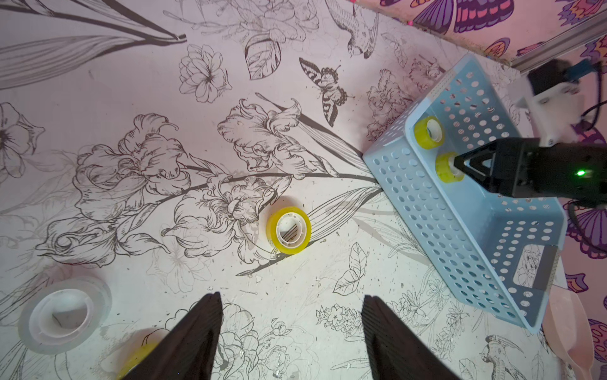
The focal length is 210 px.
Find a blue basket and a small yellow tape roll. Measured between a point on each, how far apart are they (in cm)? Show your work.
Blue basket: pixel (504, 224), depth ~ 36.5 cm
Small yellow tape roll: pixel (289, 227), depth ~ 24.7 cm
Difference in the image plane ~ 36.8 cm
Depth difference = 36.5 - 24.7 = 11.8 cm
Distance = sqrt(difference in the image plane**2 + depth difference**2) = sqrt(36.8**2 + 11.8**2) = 38.6 cm
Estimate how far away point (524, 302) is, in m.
0.277
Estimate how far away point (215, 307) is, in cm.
8.9
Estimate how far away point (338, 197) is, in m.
0.278
